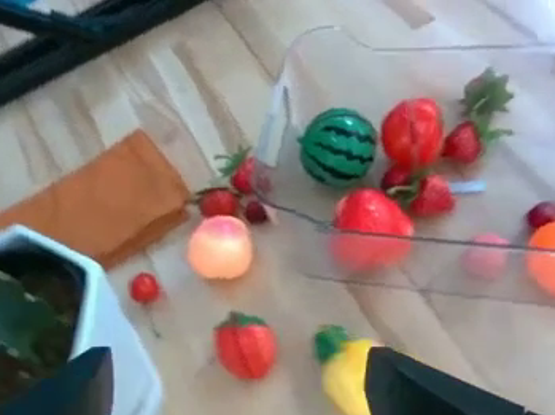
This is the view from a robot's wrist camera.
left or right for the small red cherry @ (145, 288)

left

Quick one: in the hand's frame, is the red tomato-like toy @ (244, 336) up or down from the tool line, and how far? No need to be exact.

down: 11 cm

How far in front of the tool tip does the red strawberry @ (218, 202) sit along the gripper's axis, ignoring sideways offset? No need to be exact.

34 cm

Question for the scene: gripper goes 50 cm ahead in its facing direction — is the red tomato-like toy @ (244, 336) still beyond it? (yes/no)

no

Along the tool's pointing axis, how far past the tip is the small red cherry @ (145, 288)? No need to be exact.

30 cm

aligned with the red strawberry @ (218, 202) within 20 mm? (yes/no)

no

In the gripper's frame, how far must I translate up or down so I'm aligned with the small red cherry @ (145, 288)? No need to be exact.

down: 10 cm

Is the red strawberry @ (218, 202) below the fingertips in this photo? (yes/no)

no

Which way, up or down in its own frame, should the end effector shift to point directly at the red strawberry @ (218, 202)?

down

